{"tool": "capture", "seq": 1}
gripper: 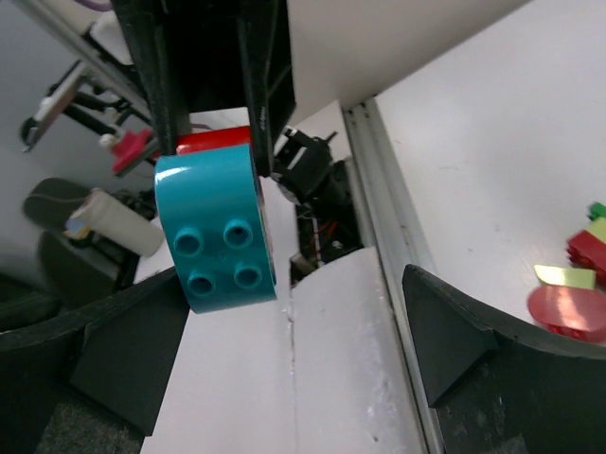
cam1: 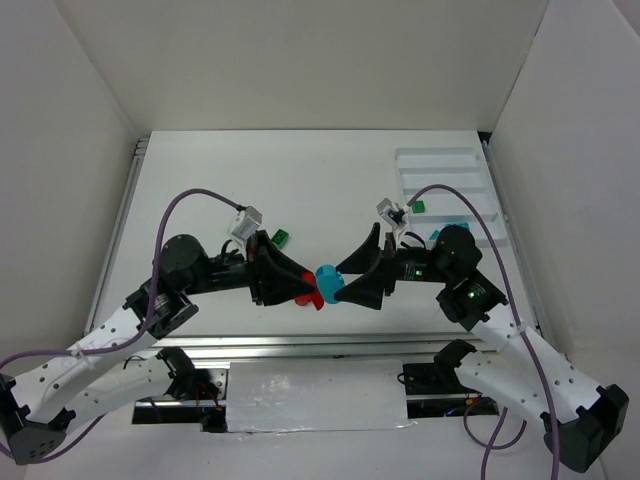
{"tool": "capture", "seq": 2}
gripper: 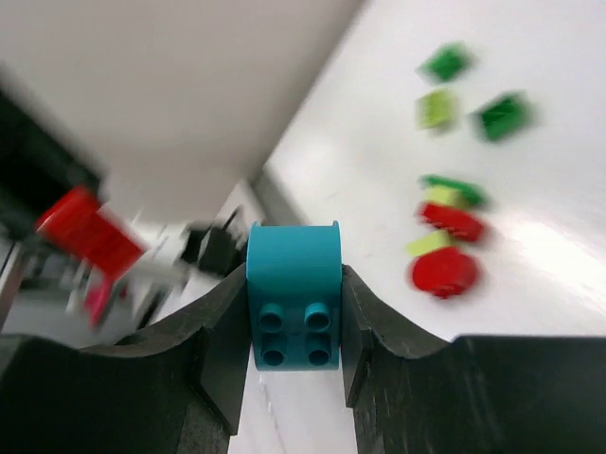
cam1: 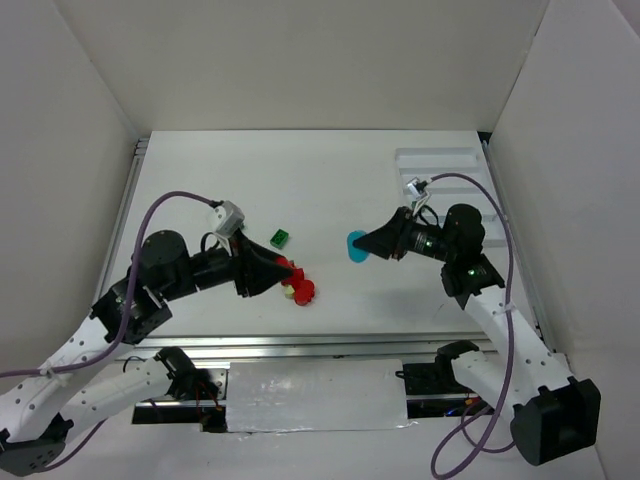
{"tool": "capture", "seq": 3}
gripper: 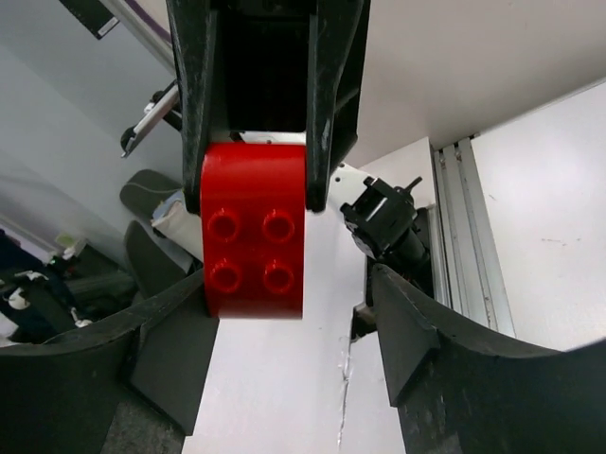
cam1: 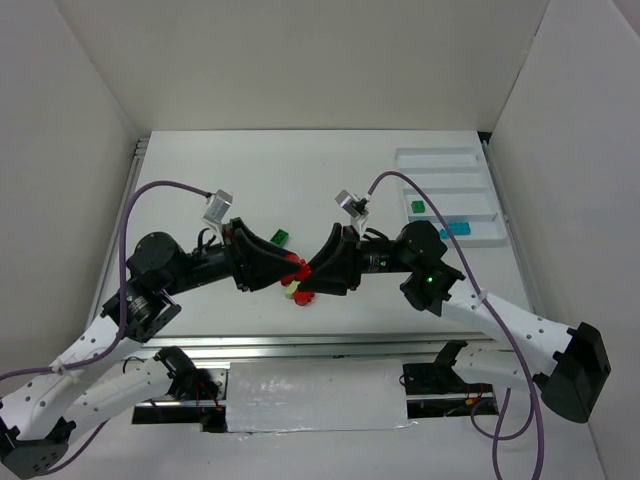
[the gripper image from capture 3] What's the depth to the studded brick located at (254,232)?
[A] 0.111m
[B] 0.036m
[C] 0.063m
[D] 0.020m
A
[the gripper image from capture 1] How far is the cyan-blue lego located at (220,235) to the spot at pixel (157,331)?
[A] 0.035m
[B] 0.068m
A
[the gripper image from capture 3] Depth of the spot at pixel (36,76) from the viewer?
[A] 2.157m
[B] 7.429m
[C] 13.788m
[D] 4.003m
A
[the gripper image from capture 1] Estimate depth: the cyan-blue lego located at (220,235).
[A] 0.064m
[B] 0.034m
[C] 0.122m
C
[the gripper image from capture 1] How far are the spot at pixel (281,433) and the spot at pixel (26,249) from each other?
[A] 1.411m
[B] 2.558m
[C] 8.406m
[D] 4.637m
B
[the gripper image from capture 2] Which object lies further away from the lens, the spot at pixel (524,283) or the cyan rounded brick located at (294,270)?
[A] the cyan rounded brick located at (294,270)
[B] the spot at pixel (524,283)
B
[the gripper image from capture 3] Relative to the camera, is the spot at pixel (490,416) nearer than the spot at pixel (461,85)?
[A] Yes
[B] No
A
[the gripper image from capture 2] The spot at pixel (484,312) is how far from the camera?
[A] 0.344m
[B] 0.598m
A
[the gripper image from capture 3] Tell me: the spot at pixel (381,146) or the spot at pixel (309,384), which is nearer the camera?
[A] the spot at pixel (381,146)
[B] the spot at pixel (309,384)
B
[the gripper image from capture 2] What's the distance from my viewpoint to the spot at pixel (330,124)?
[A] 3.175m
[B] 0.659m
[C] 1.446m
B
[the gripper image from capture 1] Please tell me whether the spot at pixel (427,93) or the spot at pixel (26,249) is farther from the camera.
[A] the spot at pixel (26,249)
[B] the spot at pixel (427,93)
A
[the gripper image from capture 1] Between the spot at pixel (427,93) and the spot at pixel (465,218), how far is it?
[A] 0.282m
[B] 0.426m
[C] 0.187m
A
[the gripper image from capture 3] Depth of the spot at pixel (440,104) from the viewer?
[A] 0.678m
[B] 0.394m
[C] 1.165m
A
